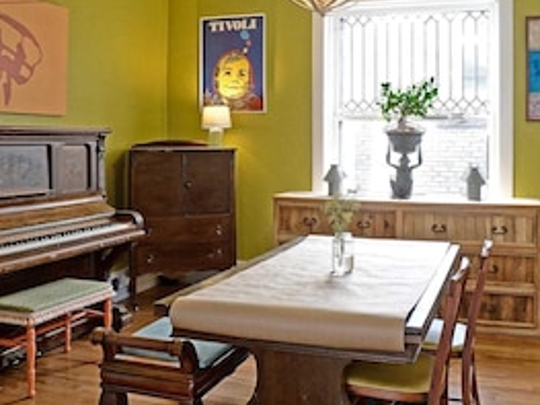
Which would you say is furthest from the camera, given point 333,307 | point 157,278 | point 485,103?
point 157,278

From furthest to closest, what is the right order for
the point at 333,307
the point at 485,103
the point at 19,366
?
the point at 485,103 → the point at 19,366 → the point at 333,307

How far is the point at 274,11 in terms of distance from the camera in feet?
16.1

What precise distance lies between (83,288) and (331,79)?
2.58m

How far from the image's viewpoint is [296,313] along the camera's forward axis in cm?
197

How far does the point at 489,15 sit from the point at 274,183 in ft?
7.44

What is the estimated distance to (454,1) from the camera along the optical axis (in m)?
4.36

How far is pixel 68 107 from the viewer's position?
438 centimetres

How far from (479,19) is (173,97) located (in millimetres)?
2784

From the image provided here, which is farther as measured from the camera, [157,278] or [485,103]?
[157,278]

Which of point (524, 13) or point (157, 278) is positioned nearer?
point (524, 13)

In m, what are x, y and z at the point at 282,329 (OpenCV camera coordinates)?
(0.05, 0.41, 1.98)

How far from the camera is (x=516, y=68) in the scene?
4.19m

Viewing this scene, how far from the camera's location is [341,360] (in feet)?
6.52

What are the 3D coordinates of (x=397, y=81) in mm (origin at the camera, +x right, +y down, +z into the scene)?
(1069, -1012, 4677)

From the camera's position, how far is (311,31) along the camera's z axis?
483cm

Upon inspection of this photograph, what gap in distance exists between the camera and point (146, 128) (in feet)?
17.2

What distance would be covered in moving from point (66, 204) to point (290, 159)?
6.33 feet

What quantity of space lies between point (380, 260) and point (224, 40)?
3124 millimetres

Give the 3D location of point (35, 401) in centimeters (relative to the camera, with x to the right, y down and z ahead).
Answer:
(-111, 95, 313)

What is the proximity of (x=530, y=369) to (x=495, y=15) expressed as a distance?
2611 millimetres

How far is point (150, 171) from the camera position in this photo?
4.62m

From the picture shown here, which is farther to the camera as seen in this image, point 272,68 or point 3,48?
point 272,68
